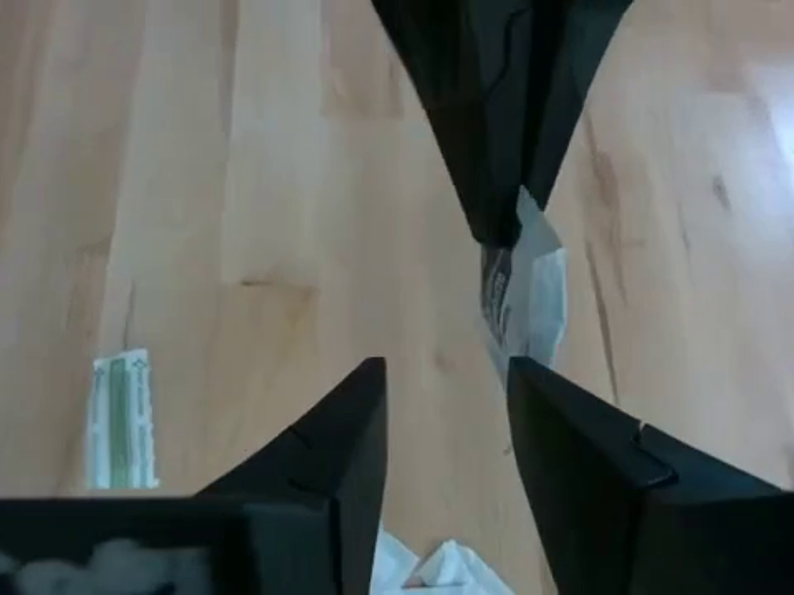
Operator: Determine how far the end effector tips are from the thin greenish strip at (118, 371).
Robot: about 0.165 metres
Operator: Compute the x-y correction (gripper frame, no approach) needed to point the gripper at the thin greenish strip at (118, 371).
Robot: 0.127 metres left / 0.048 metres down
